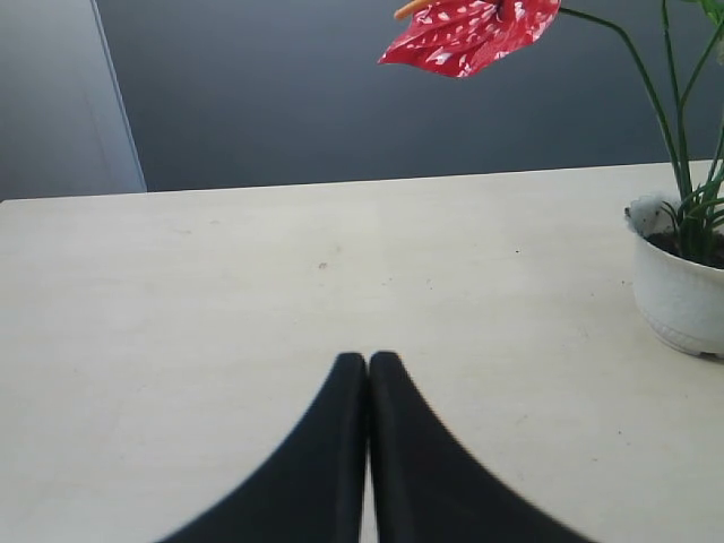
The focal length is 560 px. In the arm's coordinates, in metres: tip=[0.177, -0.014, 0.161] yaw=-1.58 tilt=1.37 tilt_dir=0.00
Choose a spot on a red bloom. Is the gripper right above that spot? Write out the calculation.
Red bloom: pixel (470, 32)
Spot straight below the gripper: below the image
Offset right in the image ≈ 0.062 m
Offset up in the image ≈ 0.257 m
Image right, in the arm's axes = (cos(yaw), sin(yaw)) = (cos(-1.58), sin(-1.58)) = (-0.009, -1.000)
Image up, in the arm's axes = (-sin(yaw), cos(yaw)) = (1.000, -0.009)
Move = offset right * image right + offset up * image up = 0.062 * (-0.009, -1.000) + 0.257 * (1.000, -0.009) = (0.256, -0.064) m
Goal = tip + move = (0.177, -0.014) + (0.256, -0.064) = (0.433, -0.078) m
Length of the move = sqrt(0.256^2 + (-0.064)^2) = 0.264 m
Lined up (within 0.02 m)? 0.264 >= 0.02, so no
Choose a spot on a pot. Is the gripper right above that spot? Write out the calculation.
Pot: pixel (680, 289)
Spot straight below the gripper: below the image
Offset right in the image ≈ 0.220 m
Offset up in the image ≈ 0.234 m
Image right, in the arm's axes = (cos(yaw), sin(yaw)) = (cos(-1.58), sin(-1.58)) = (-0.009, -1.000)
Image up, in the arm's axes = (-sin(yaw), cos(yaw)) = (1.000, -0.009)
Move = offset right * image right + offset up * image up = 0.220 * (-0.009, -1.000) + 0.234 * (1.000, -0.009) = (0.232, -0.222) m
Goal = tip + move = (0.177, -0.014) + (0.232, -0.222) = (0.409, -0.236) m
Length of the move = sqrt(0.232^2 + (-0.222)^2) = 0.321 m
Lined up (within 0.02 m)? 0.321 >= 0.02, so no
